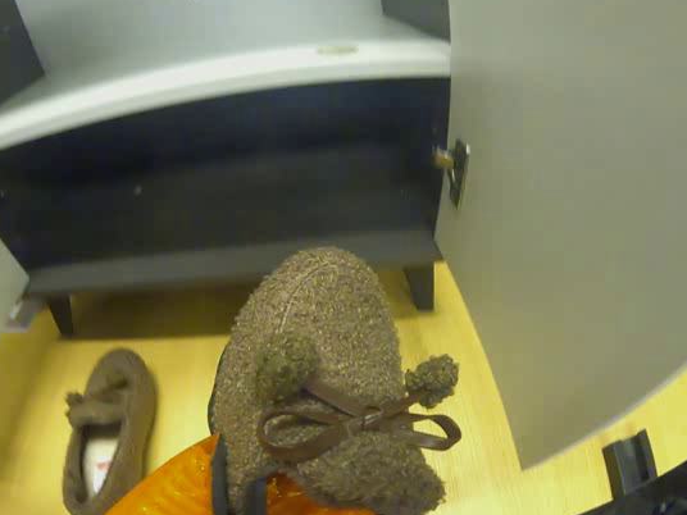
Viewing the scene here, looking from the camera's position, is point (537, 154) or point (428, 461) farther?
point (428, 461)

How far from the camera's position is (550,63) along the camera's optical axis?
169 millimetres

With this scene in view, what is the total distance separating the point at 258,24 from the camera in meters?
0.454

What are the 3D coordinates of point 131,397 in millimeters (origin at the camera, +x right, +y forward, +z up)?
(-194, 328, -154)

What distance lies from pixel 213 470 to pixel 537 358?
0.208 meters

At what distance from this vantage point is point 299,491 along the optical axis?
0.098 metres

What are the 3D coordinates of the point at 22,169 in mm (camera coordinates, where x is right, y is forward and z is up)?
(-383, 376, 131)

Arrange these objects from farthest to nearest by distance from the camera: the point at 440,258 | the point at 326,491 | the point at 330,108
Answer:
the point at 330,108 > the point at 440,258 > the point at 326,491

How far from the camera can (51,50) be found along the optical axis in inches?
15.73

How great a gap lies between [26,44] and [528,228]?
0.642m

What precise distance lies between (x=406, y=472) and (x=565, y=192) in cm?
16.9

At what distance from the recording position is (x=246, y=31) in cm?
45.7

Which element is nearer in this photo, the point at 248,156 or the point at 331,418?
the point at 331,418

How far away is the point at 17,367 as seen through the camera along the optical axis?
38.9 cm

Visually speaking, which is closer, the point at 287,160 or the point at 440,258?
the point at 440,258

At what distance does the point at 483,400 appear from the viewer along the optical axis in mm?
394

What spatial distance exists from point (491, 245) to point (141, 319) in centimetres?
42.4

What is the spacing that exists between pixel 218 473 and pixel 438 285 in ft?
1.489

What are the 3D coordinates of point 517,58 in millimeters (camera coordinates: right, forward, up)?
(109, 195, 126)

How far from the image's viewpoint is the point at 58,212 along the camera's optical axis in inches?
18.18

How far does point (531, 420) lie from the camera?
0.237m

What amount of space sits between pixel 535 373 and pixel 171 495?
0.745ft

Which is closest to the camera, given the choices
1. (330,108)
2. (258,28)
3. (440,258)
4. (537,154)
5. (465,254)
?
(537,154)
